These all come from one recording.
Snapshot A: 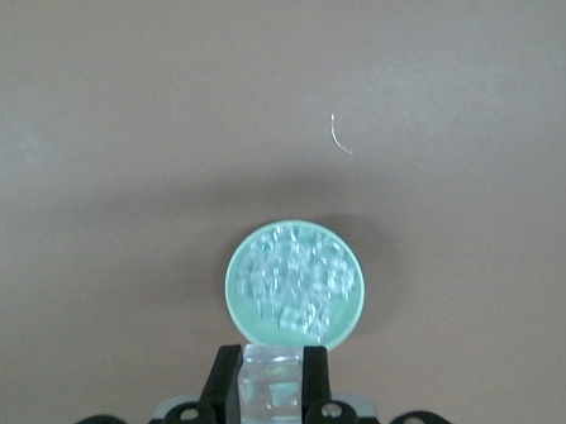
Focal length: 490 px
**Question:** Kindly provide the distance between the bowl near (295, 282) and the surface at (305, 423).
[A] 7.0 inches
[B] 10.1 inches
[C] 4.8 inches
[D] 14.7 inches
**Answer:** D

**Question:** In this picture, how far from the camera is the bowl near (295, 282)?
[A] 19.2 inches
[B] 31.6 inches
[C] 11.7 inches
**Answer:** A

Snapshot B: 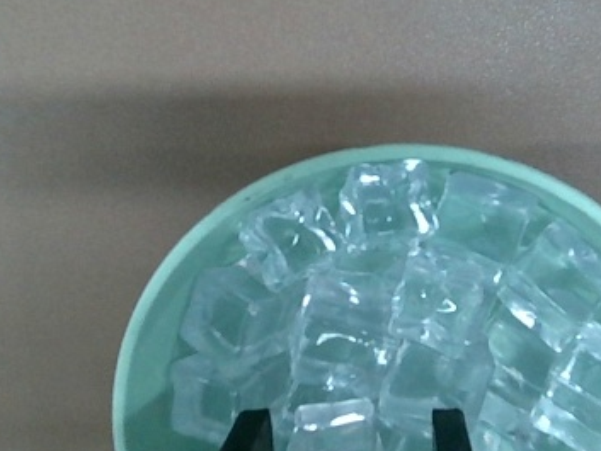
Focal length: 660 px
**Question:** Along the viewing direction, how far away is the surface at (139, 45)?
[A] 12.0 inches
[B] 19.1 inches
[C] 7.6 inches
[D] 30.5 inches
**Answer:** C

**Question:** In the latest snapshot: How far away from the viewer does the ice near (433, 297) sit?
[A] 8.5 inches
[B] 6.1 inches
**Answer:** B

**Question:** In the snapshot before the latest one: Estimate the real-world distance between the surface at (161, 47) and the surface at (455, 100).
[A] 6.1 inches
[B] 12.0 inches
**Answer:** B

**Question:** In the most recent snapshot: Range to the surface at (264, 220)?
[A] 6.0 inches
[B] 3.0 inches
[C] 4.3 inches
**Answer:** A

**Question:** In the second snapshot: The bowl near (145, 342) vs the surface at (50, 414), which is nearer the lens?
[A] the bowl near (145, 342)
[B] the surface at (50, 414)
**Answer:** A

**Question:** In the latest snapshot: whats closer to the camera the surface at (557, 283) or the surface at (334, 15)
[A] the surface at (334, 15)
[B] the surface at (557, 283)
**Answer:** B

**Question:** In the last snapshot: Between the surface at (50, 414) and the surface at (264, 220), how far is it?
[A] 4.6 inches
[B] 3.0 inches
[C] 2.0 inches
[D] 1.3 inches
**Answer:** A

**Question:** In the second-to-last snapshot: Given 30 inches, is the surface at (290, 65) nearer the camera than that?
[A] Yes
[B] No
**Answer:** A

